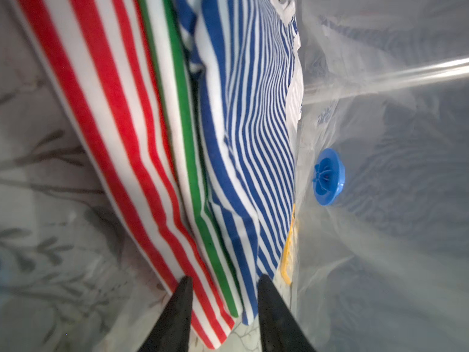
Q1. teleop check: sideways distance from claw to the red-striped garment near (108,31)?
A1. left 2.8 cm

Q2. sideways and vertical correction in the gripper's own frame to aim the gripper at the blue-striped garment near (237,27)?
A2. right 0.5 cm; up 9.8 cm

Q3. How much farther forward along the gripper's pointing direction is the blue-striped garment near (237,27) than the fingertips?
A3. about 2.7 cm

